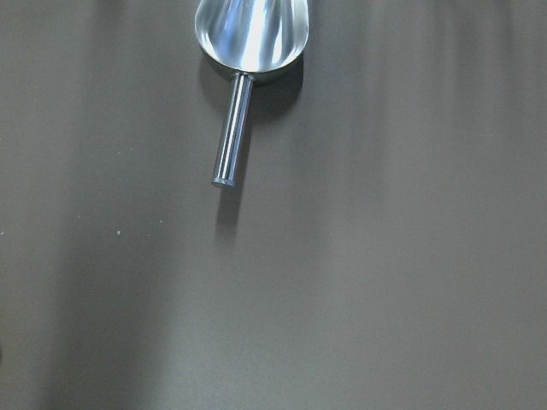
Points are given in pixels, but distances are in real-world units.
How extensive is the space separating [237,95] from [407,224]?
7.55 inches

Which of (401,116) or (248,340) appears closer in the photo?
(248,340)

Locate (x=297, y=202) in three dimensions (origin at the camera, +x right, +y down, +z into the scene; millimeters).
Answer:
(21, -2, 359)

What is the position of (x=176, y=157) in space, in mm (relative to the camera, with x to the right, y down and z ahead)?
(-88, -41, 354)

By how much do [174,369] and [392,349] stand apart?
7.52 inches

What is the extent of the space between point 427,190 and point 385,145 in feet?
0.187

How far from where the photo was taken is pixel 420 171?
37.1 cm

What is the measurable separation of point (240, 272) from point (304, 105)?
0.540 feet

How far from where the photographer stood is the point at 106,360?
0.332 m

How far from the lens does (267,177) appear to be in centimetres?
35.9

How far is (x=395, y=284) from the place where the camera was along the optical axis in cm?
35.8

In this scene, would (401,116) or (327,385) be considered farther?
(401,116)

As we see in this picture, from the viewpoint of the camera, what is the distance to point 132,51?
0.360 metres

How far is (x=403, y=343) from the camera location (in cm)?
35.3

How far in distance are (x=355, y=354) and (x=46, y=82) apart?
0.365m

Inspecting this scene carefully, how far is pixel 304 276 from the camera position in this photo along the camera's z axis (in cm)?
35.2

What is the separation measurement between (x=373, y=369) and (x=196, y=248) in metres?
0.189

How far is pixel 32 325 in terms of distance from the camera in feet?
1.081

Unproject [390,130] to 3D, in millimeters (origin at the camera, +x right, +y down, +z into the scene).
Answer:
(109, -69, 373)

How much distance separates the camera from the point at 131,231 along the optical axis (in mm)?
344
